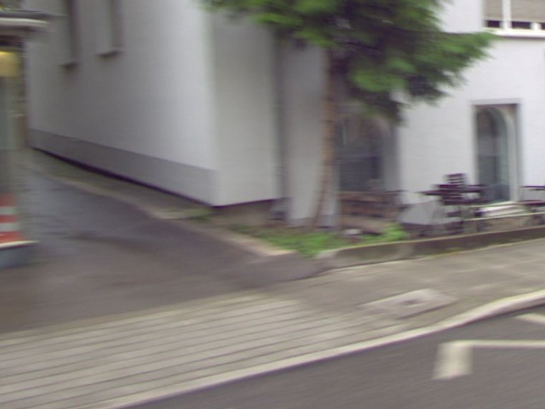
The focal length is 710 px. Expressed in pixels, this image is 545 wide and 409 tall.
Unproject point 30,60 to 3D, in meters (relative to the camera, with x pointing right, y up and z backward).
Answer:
(-6.42, 3.83, -20.77)

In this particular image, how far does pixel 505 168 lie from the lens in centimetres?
1414

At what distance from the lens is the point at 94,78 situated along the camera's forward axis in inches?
615

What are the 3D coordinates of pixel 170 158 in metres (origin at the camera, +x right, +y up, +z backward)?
(-1.60, 0.75, -12.21)

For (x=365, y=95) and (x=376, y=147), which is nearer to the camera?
(x=365, y=95)

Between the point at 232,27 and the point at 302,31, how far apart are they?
78.0 inches

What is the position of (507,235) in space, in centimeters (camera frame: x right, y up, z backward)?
(302, -42, -897)

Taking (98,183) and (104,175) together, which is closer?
(98,183)

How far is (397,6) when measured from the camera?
29.6 ft

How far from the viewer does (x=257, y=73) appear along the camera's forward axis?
10.9 metres

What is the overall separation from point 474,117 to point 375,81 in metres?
5.14

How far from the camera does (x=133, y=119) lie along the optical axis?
13704mm

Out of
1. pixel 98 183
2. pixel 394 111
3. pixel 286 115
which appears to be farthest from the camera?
pixel 98 183

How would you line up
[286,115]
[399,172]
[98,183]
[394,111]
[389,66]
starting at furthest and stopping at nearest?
[98,183], [399,172], [286,115], [394,111], [389,66]

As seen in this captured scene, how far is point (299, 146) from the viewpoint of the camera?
1135cm

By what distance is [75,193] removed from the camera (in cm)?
1375

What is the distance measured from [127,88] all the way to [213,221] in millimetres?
4265

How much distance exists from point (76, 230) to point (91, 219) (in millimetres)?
827

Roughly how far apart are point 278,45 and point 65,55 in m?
8.48

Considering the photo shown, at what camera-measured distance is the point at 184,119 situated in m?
11.6

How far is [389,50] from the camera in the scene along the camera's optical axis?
9061mm

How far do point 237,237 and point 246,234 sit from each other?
1.04 m
